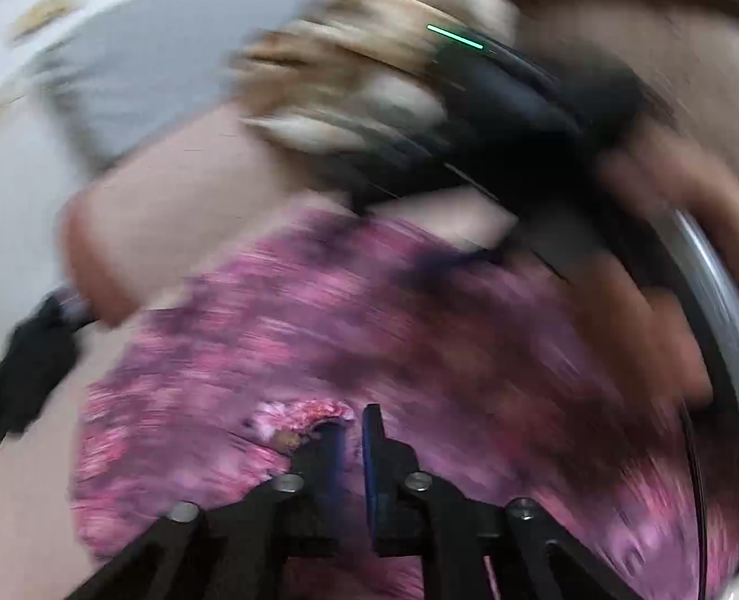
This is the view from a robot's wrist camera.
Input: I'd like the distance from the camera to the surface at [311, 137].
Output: Around 43.8 centimetres.
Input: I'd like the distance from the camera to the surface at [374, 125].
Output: Around 42.0 centimetres.
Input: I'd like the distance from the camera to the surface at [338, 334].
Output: Around 25.8 centimetres.
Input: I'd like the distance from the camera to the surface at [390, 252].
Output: Around 30.3 centimetres.
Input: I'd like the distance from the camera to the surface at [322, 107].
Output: Around 43.8 centimetres.
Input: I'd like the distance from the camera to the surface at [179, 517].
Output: Around 5.7 centimetres.
